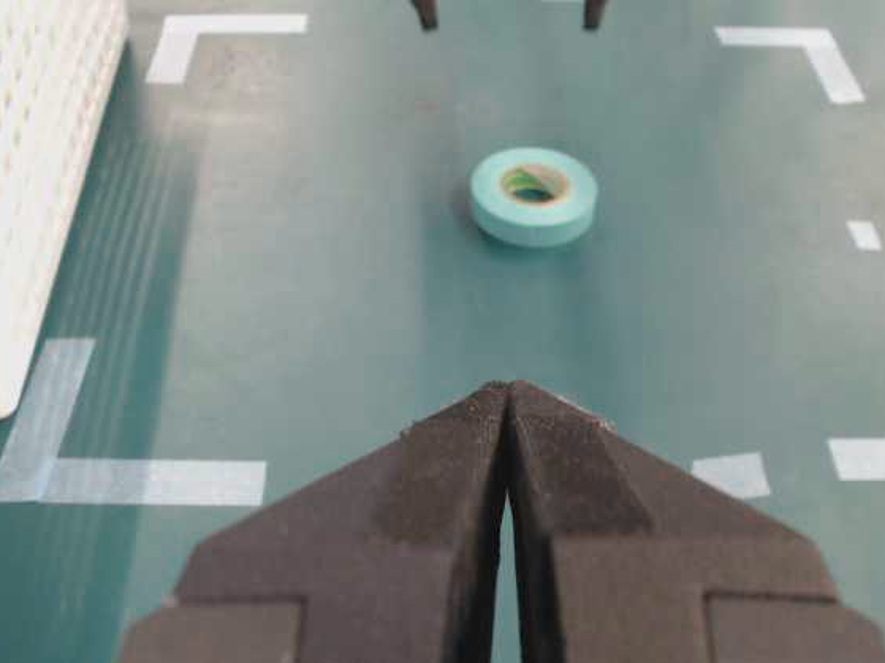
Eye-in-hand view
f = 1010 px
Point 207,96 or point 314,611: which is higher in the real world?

It's point 314,611.

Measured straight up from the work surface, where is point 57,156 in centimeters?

It's 3.1 centimeters up.

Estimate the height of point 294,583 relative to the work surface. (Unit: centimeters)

Its height is 20.7 centimeters.

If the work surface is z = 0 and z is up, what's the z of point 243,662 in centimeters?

It's 20.8 centimeters up.

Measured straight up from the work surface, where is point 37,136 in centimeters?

Its height is 5.0 centimeters.

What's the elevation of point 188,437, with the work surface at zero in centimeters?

Its height is 0.0 centimeters.

